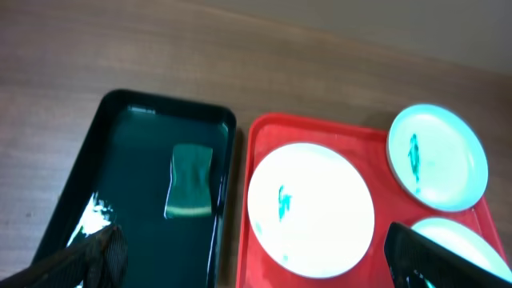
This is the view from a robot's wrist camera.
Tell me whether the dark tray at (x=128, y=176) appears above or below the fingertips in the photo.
Above.
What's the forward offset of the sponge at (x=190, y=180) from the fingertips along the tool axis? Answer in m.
0.209
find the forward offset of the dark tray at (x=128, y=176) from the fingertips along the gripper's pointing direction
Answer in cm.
22.1
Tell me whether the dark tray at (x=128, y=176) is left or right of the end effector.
left
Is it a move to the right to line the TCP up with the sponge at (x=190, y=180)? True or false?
False.
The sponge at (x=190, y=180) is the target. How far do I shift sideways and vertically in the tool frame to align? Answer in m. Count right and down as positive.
[-0.084, 0.116]
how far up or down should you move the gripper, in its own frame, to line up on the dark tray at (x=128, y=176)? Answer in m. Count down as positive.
0.118
